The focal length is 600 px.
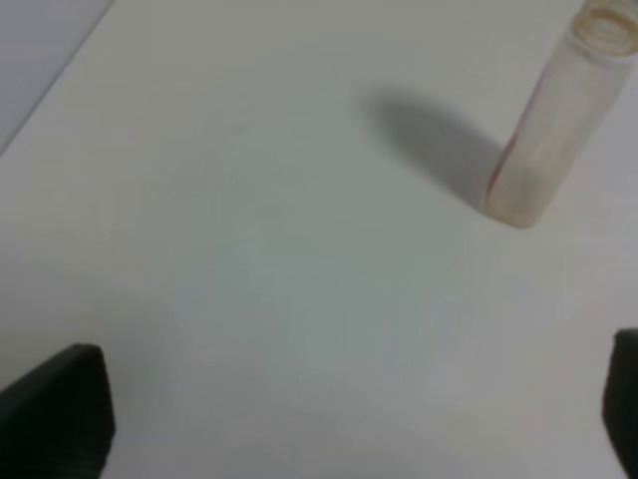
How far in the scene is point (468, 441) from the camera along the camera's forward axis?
0.353 meters

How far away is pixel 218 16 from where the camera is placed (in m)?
0.539

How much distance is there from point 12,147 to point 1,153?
12 mm

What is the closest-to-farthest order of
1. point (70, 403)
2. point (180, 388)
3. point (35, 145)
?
point (70, 403) → point (180, 388) → point (35, 145)

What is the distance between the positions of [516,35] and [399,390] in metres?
0.364

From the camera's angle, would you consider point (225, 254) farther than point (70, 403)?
Yes

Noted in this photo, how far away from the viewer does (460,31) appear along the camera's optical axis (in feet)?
1.824

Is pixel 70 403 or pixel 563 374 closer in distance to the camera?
pixel 70 403

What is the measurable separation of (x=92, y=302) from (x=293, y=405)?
141 millimetres

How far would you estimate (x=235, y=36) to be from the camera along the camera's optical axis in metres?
0.527

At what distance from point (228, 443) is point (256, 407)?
2.5cm

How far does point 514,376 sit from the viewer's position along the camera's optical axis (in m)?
0.378

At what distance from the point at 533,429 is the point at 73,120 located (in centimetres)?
38.8

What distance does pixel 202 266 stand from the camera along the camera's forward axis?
0.403m

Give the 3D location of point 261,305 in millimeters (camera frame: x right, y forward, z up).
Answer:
(-41, 390, -41)

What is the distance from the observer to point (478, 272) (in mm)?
418

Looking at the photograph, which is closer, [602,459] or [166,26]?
[602,459]

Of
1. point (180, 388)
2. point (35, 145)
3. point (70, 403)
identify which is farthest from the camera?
point (35, 145)

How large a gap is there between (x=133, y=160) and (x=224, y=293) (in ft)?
0.435

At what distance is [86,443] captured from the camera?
0.374 ft

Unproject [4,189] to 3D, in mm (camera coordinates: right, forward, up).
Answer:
(-222, 423, 37)

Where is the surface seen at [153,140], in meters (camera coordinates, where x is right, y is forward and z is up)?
(-0.129, 0.458, 0.078)

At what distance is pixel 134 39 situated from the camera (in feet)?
1.691
